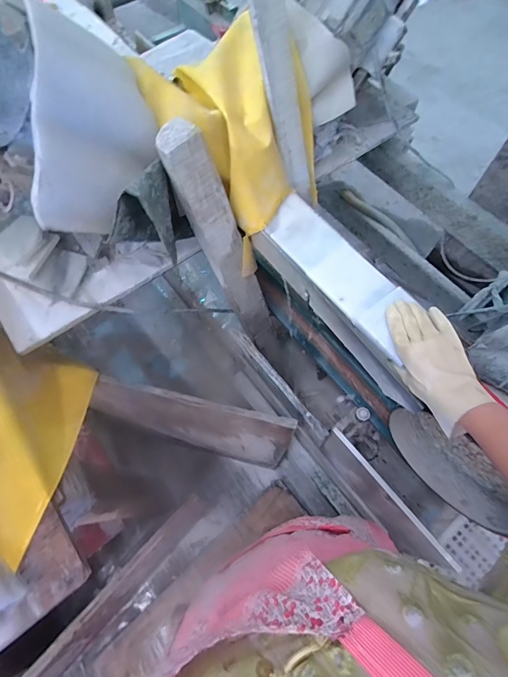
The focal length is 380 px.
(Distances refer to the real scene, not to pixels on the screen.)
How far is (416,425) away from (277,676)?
0.695 m

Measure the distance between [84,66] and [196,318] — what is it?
2.705ft

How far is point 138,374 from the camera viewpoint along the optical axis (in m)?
1.372

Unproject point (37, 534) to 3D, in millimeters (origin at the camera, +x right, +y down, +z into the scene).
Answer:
(-272, 246, 471)

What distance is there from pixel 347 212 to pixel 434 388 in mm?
1138

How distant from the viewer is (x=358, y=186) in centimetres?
180.9

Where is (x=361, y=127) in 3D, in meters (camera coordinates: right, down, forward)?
(0.247, -0.484, 0.861)

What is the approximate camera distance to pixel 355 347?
2.088 ft

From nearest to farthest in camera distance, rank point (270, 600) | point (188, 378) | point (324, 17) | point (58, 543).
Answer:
1. point (270, 600)
2. point (58, 543)
3. point (324, 17)
4. point (188, 378)

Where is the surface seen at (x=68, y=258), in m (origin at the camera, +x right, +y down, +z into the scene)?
(-0.352, -0.153, 0.714)

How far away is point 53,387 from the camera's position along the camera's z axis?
2.300 feet

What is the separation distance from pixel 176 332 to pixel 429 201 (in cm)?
97.9

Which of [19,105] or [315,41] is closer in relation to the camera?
[19,105]

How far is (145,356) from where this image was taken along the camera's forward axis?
54.31 inches

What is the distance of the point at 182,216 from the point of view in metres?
0.663

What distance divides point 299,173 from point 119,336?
96.9cm

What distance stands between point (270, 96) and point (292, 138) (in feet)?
0.315

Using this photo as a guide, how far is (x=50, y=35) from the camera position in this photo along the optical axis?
45.0cm

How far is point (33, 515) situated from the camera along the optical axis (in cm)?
47.9

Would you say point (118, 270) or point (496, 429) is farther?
point (118, 270)

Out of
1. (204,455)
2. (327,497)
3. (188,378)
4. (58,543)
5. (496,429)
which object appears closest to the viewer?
(496,429)

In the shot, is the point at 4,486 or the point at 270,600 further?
the point at 4,486

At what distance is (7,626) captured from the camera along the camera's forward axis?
440mm
